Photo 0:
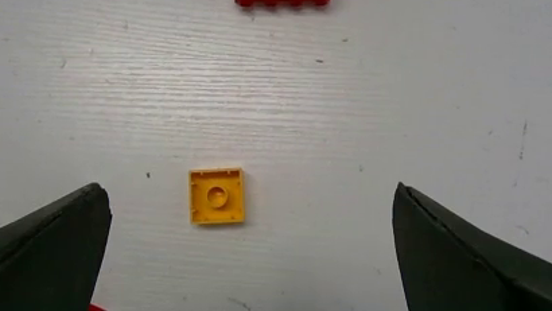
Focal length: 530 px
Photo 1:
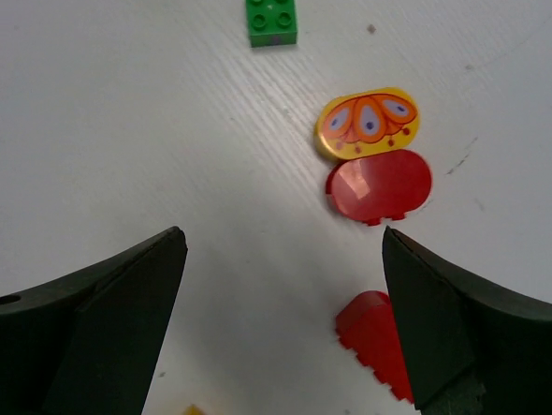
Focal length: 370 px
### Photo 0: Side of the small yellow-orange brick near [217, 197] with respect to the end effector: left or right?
left

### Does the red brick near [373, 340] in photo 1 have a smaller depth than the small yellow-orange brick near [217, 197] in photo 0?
Yep.

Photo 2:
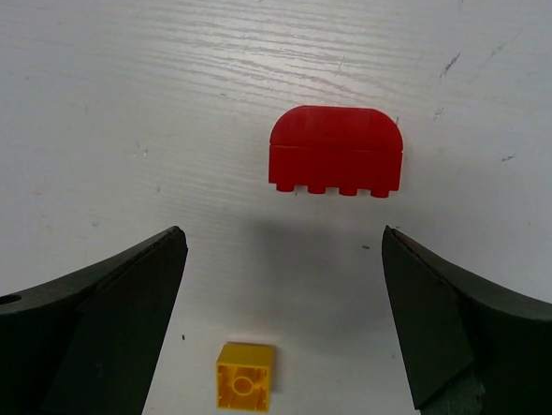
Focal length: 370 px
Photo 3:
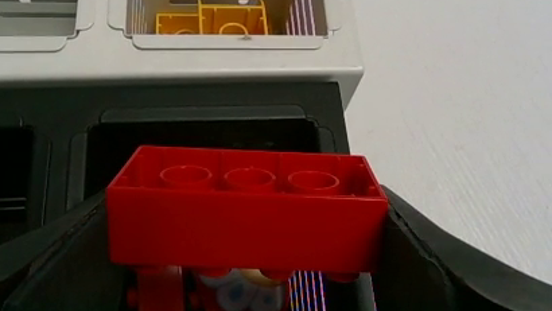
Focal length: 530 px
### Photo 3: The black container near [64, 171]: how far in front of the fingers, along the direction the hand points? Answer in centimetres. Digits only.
1.3

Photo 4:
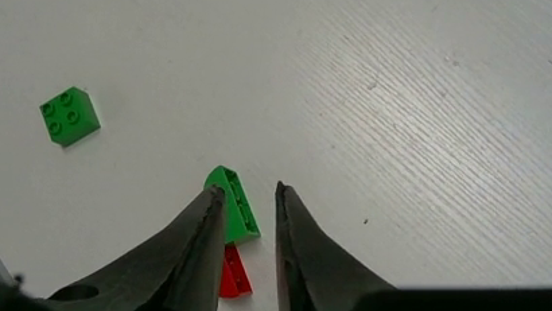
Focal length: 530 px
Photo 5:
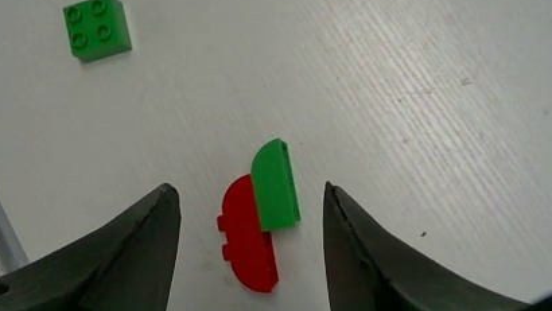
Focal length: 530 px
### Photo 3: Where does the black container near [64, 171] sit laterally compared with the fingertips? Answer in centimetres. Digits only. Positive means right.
-5.8

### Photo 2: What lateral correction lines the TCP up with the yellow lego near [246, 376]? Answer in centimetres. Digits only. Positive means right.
-2.5

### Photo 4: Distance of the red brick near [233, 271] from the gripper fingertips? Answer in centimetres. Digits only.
19.8

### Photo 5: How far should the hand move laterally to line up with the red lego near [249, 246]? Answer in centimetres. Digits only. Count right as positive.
-0.6

